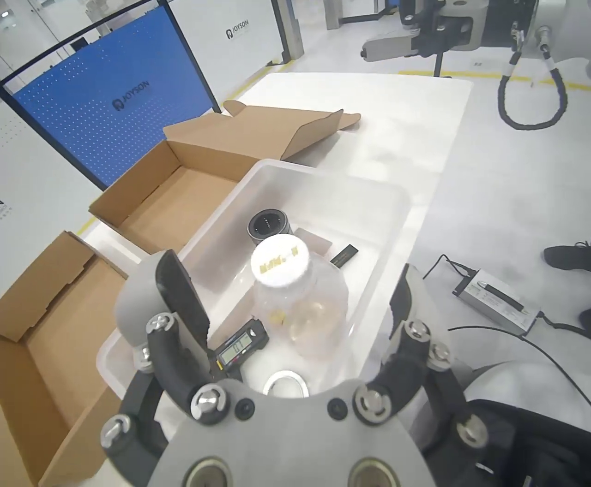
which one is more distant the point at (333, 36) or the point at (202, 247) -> the point at (333, 36)
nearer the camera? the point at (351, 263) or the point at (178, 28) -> the point at (351, 263)
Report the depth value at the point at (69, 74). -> approx. 141 centimetres
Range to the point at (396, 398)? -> approx. 6 centimetres
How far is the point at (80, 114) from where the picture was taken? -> approx. 156 centimetres
